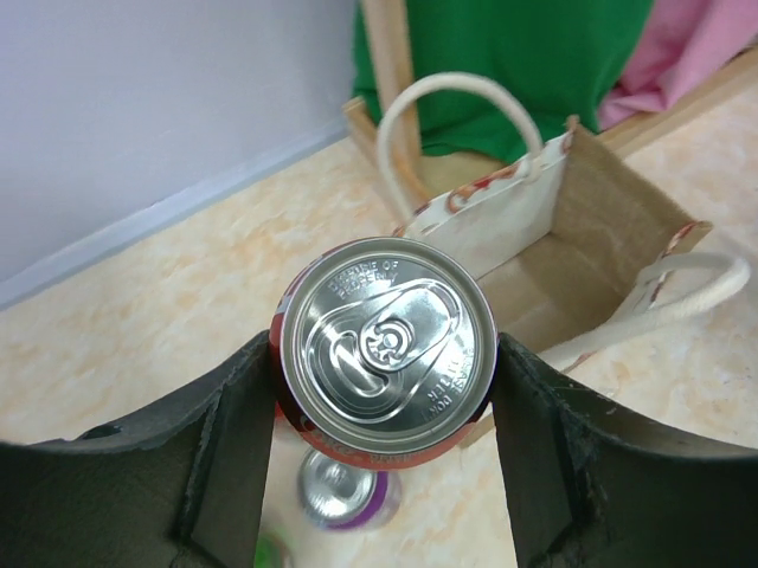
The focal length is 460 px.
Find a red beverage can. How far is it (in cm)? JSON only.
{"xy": [383, 340], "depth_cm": 11.6}
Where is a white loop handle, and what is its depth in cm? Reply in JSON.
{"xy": [456, 82], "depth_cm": 28.6}
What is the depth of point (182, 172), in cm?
58.0
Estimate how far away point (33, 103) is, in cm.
44.6
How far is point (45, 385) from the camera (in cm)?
50.1
